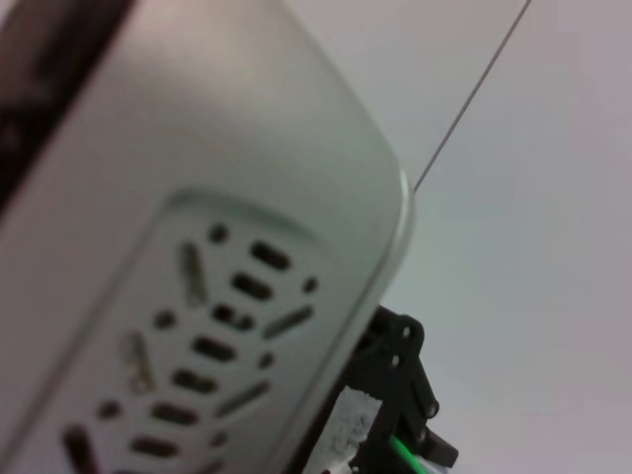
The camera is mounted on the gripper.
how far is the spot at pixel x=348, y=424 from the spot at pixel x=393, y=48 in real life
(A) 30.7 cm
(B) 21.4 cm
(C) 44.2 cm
C
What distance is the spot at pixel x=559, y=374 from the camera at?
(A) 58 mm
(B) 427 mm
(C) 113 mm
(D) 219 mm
B
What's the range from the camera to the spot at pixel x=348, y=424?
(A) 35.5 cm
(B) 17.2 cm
B
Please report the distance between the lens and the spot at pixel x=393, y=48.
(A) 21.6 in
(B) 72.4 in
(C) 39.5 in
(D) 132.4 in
A
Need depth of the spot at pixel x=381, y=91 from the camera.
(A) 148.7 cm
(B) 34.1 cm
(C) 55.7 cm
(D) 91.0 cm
C
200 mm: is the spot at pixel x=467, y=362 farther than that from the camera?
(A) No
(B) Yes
B
